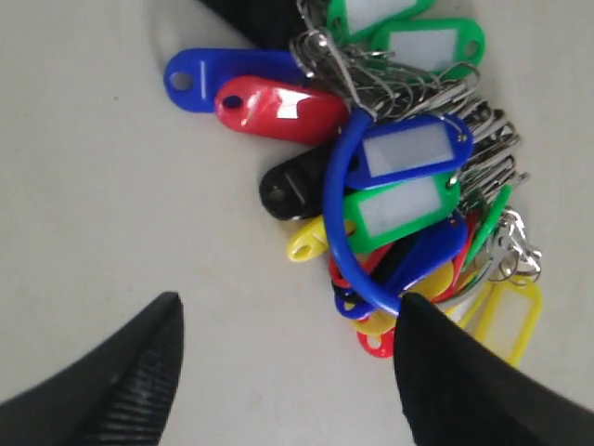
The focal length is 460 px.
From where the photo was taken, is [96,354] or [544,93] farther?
[544,93]

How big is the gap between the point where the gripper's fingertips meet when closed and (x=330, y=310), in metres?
0.07

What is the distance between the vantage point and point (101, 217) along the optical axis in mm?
158

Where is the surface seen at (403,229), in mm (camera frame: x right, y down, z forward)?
(38, 9, 163)

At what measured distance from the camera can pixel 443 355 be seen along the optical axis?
0.292ft

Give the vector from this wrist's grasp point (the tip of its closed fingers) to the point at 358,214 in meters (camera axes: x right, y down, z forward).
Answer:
(0.023, -0.028, 0.040)

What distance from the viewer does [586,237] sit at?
0.720 ft

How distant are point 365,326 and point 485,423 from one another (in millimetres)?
114

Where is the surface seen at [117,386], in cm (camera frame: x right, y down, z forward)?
(-2.9, 2.9, 7.4)

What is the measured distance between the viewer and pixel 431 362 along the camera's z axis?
9.5 centimetres

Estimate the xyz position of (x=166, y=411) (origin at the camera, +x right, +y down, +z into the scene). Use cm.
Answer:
(-2.9, 4.6, 10.3)

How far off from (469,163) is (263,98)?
0.08m

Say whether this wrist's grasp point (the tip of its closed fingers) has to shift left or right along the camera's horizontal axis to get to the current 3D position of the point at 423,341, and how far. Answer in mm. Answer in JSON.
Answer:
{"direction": "right", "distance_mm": 28}

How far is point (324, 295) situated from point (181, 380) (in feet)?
0.21

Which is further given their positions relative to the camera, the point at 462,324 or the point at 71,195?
the point at 462,324

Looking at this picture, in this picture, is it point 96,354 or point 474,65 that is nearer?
point 96,354

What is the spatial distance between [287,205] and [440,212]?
0.06 meters

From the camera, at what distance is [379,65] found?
0.16 metres

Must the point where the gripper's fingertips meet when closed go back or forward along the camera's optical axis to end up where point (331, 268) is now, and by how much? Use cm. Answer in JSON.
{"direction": "forward", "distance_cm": 5.7}

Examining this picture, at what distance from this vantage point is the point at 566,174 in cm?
20.8

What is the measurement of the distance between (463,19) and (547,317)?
0.479ft

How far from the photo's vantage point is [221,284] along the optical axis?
17.4 centimetres

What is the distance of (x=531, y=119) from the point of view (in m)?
0.20

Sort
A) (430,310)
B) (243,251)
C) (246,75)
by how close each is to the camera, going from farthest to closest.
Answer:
(243,251), (246,75), (430,310)

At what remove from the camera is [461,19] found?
175mm

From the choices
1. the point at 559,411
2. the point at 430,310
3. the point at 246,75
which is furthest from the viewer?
the point at 246,75

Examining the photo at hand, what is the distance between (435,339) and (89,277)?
0.12 m
